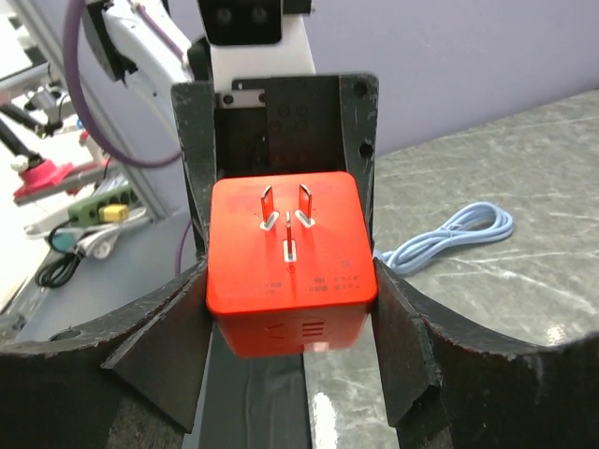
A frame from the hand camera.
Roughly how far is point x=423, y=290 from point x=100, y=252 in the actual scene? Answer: 638 millimetres
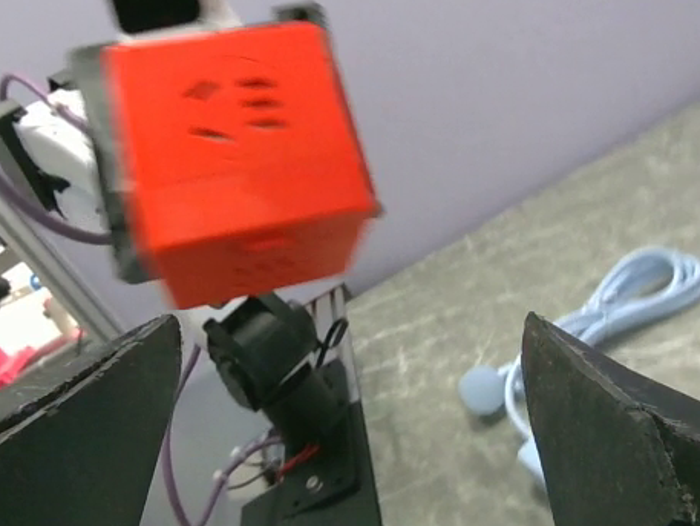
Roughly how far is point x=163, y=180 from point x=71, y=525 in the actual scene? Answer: 77 millimetres
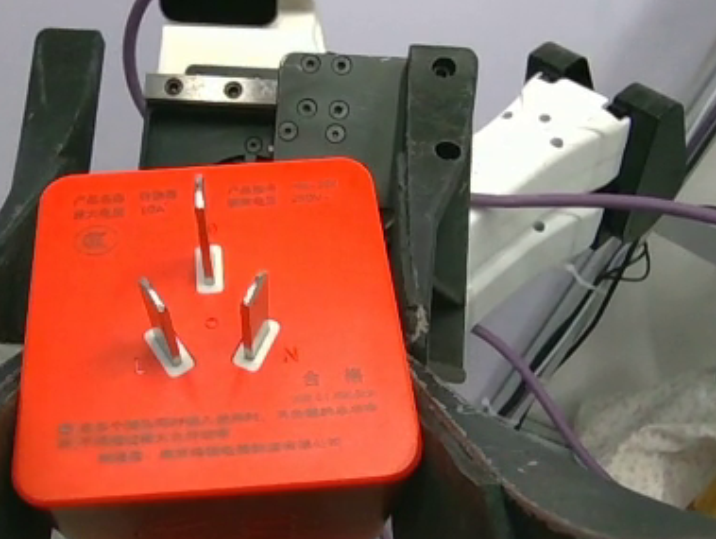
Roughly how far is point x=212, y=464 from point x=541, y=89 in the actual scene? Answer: 388 millimetres
